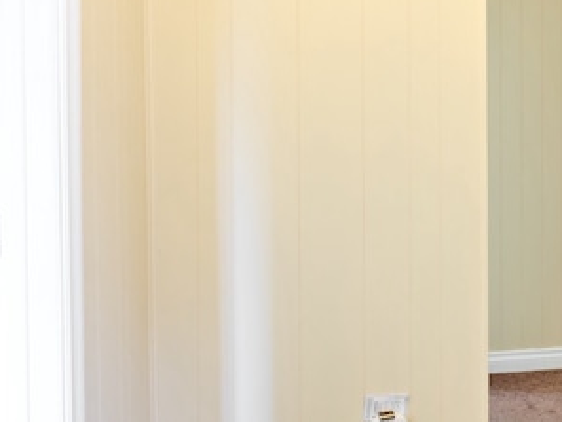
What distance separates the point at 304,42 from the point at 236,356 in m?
1.01

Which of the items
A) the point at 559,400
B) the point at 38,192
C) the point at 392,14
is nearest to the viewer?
the point at 38,192

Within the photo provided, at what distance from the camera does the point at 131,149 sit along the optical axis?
1.94m

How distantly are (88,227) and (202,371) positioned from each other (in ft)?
2.89

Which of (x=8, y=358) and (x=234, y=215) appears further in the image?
(x=234, y=215)

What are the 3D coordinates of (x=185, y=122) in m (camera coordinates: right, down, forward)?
(-0.29, -0.28, 2.15)

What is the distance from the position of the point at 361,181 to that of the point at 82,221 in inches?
39.3

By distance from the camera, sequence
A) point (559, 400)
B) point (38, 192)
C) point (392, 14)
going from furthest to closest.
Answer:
point (559, 400) → point (392, 14) → point (38, 192)

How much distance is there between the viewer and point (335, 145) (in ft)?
7.14

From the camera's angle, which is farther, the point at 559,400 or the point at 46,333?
the point at 559,400

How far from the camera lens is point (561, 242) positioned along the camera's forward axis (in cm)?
345

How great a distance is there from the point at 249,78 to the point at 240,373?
0.92 meters

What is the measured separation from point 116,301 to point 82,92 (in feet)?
1.85

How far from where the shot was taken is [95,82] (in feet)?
5.08

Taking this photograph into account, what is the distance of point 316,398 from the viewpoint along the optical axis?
2254 mm

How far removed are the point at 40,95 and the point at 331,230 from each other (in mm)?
1114

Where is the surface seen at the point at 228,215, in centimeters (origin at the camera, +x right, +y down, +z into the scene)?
(-15, 1, 219)

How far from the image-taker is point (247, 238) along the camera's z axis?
7.20ft

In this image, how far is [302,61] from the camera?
2.14 meters

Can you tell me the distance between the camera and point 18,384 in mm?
1359

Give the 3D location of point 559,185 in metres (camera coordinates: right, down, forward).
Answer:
(1.47, -0.13, 3.43)

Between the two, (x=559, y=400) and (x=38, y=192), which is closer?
(x=38, y=192)

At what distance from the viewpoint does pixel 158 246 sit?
2185 mm
